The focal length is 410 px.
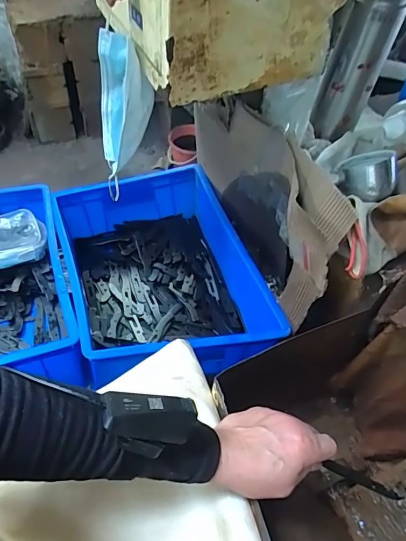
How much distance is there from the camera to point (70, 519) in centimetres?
36.0

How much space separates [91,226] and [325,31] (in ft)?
1.75

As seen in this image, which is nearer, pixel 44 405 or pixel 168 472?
pixel 44 405

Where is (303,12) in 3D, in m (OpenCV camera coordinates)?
(0.098, -0.259, 0.469)

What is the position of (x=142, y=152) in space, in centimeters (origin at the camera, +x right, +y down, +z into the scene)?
(-32.7, -60.0, 221.4)

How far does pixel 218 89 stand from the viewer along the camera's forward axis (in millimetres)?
487

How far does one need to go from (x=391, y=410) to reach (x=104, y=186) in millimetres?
609

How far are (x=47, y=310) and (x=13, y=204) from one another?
22.8cm

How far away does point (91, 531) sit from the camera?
365 mm

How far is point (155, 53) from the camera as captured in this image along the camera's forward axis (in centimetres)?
46.6

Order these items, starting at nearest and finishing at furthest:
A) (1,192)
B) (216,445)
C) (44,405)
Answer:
(44,405)
(216,445)
(1,192)

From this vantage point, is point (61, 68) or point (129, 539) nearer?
point (129, 539)

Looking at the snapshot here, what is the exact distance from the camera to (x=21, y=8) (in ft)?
5.70

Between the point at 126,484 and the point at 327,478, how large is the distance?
0.864 ft

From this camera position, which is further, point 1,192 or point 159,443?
point 1,192

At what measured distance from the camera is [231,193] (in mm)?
771

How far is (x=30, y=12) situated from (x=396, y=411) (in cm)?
194.8

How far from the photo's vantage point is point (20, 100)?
2.13 metres

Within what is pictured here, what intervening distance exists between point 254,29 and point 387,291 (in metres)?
0.33

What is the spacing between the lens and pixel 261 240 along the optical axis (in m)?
0.77

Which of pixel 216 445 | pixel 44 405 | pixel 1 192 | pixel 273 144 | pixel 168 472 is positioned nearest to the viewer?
pixel 44 405

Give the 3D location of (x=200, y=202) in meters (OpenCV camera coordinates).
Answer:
(-0.010, -0.136, 0.891)

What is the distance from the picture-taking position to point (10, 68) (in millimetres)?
2021
